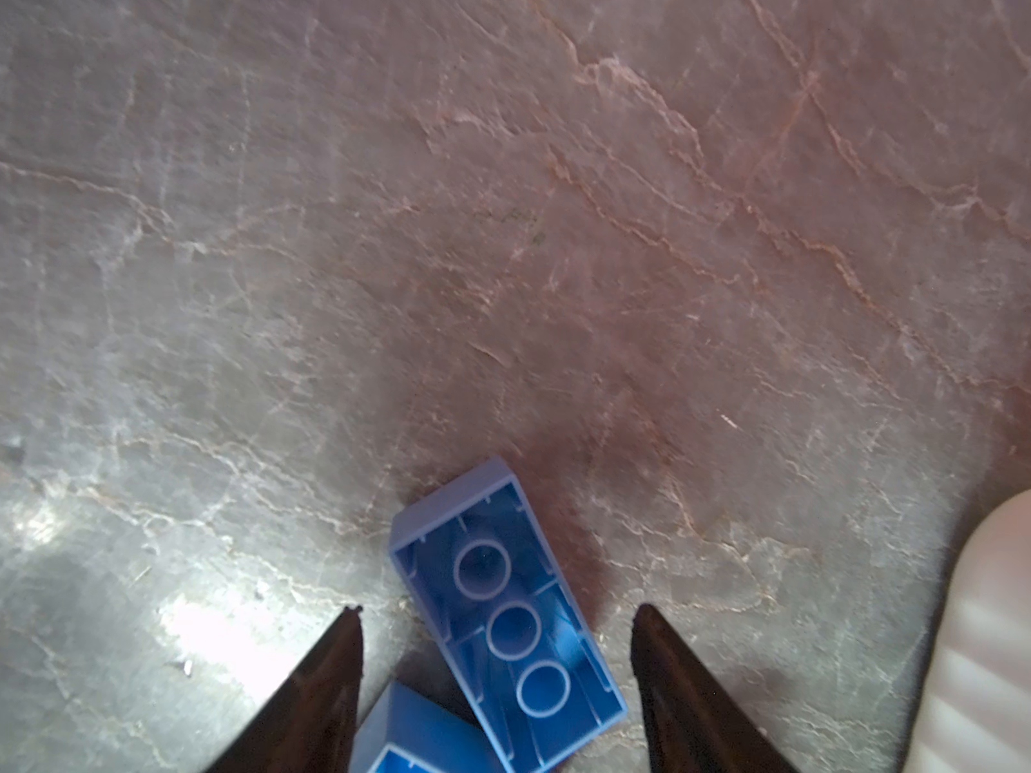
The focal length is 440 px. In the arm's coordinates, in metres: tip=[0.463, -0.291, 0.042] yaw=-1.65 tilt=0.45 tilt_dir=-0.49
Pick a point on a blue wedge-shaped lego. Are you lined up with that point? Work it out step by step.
Blue wedge-shaped lego: pixel (470, 551)
Going straight down, the gripper lands at: (487, 613)
Error right in the picture ~ -0.003 m
Error up in the picture ~ 0.013 m
Picture right, in the arm's axes = (cos(yaw), sin(yaw)) = (cos(-1.65), sin(-1.65)) = (-0.079, -0.997)
Picture up, in the arm's axes = (-sin(yaw), cos(yaw)) = (0.997, -0.079)
Move = error right * picture right + error up * picture up = -0.003 * (-0.079, -0.997) + 0.013 * (0.997, -0.079) = (0.013, 0.002) m
New position = tip + move = (0.463, -0.291) + (0.013, 0.002) = (0.476, -0.289) m
Length of the move = sqrt(0.013**2 + 0.002**2) = 0.013 m
Lined up (within 0.02 m)? 0.013 < 0.02, so yes
